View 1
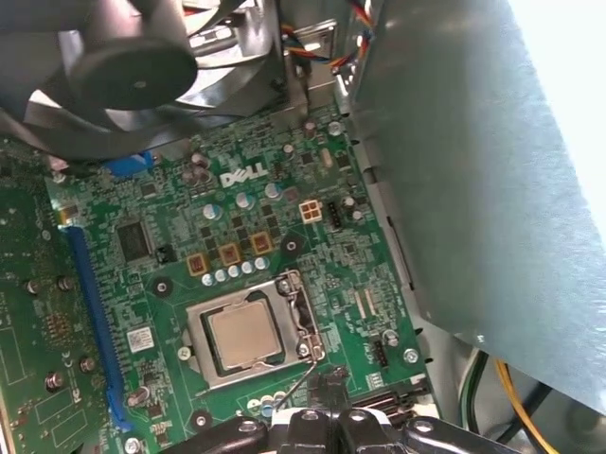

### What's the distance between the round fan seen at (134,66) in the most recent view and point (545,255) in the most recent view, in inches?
The distance from the round fan seen at (134,66) in the most recent view to point (545,255) in the most recent view is 4.6 in.

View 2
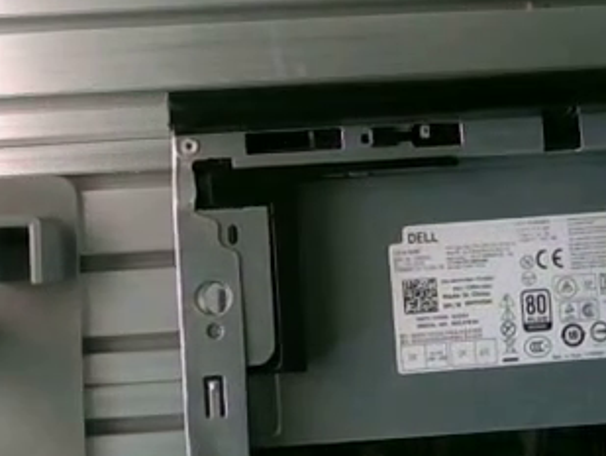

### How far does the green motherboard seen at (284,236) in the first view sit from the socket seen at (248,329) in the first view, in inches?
In the real scene, the socket seen at (248,329) in the first view and the green motherboard seen at (284,236) in the first view are separated by 2.1 in, point to point.

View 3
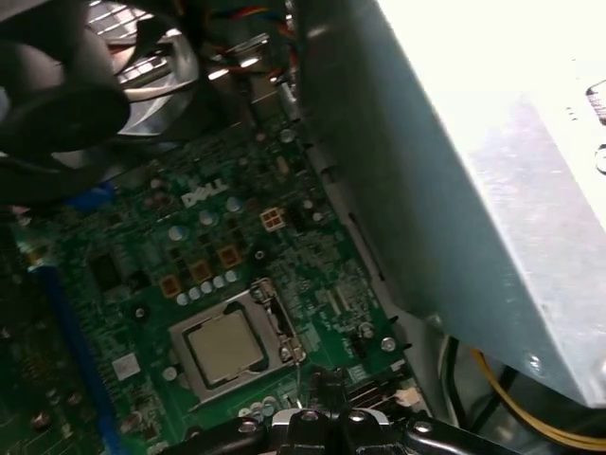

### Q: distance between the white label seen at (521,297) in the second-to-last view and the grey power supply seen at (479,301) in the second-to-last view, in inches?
Measured in 3D, the distance from the white label seen at (521,297) in the second-to-last view to the grey power supply seen at (479,301) in the second-to-last view is 0.5 in.

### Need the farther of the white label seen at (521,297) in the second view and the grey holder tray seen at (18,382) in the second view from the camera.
Between the grey holder tray seen at (18,382) in the second view and the white label seen at (521,297) in the second view, the one that lies farther from the camera is the grey holder tray.

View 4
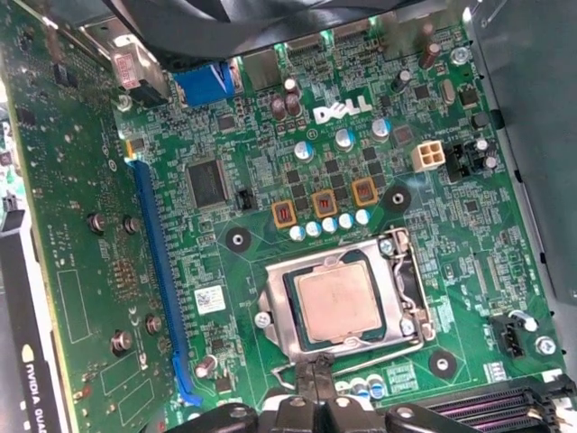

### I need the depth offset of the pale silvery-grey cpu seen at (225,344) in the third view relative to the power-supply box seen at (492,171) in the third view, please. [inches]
Subtracting the depth of the power-supply box seen at (492,171) in the third view from that of the pale silvery-grey cpu seen at (225,344) in the third view gives 5.1 in.

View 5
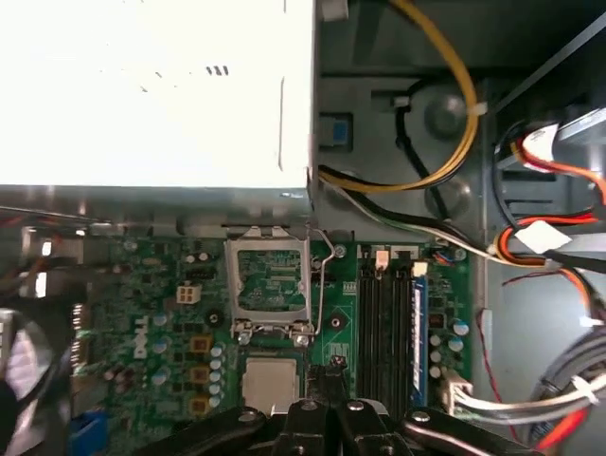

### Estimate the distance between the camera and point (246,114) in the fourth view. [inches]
The distance between the lens and point (246,114) in the fourth view is 6.6 in.

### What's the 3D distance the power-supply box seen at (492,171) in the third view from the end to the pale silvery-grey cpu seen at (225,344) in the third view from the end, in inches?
Between the power-supply box seen at (492,171) in the third view from the end and the pale silvery-grey cpu seen at (225,344) in the third view from the end, the distance is 6.7 in.

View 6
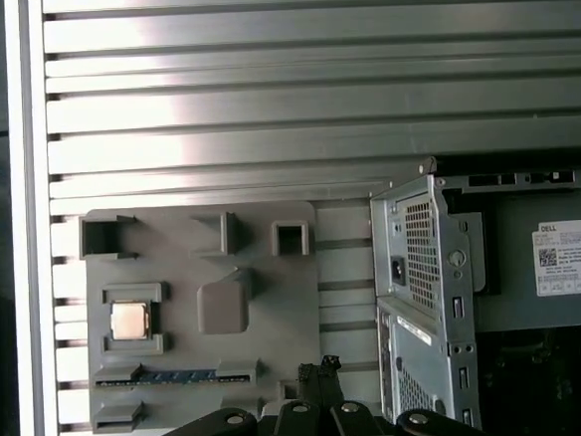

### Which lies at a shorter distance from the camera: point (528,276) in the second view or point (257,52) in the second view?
Out of point (528,276) in the second view and point (257,52) in the second view, closest to the camera is point (528,276) in the second view.

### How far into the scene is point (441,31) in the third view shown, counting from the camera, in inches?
Point (441,31) in the third view shown sits 3.0 in from the camera.

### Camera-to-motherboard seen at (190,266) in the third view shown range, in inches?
From the lens, the motherboard seen at (190,266) in the third view shown is about 8.2 in away.

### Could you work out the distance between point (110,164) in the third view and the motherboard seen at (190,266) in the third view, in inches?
Point (110,164) in the third view and the motherboard seen at (190,266) in the third view sit about 2.8 in from each other.

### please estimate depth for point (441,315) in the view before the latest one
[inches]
Point (441,315) in the view before the latest one lies at roughly 8.6 in from the camera.

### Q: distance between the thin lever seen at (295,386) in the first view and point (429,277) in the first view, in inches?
Going straight from the thin lever seen at (295,386) in the first view to point (429,277) in the first view covers 3.6 in.

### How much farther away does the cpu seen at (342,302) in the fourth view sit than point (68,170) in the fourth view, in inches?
The camera's distance to the cpu seen at (342,302) in the fourth view is greater than its distance to point (68,170) in the fourth view by 1.5 in.

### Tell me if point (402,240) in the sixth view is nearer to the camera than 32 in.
yes

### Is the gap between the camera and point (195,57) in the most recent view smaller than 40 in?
yes

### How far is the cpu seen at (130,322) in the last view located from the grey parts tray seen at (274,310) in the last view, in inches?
Straight-line distance, the cpu seen at (130,322) in the last view to the grey parts tray seen at (274,310) in the last view: 5.2 in.

